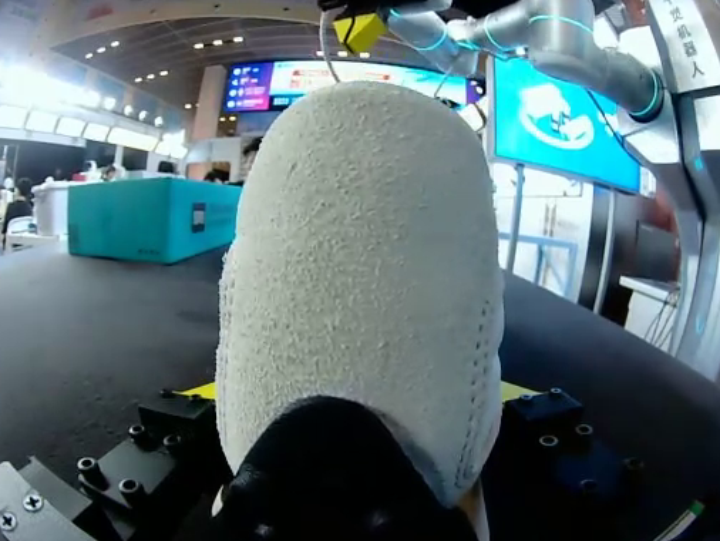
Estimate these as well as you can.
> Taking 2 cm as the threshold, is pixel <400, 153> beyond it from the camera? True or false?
true
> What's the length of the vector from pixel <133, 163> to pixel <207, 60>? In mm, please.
3082 mm
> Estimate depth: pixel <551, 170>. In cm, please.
131.0 cm
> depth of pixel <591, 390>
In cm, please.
15.8 cm
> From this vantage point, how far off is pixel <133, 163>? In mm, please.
4356 mm
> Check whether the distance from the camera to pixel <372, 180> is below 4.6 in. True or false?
true
